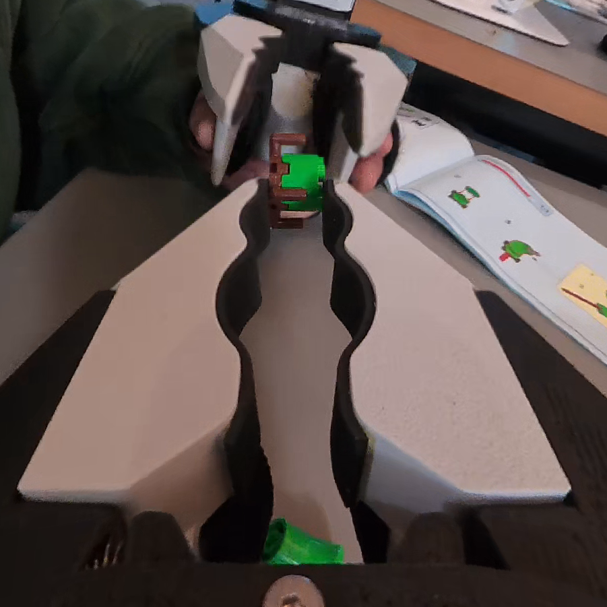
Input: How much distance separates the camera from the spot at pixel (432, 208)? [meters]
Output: 0.359 meters
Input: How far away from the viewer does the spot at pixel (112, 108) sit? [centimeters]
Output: 28.0 centimeters
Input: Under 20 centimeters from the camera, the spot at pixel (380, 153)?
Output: no
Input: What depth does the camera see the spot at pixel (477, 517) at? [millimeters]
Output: 66 millimeters
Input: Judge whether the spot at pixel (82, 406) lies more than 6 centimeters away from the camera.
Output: yes
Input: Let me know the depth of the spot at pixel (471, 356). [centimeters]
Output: 8.4 centimeters
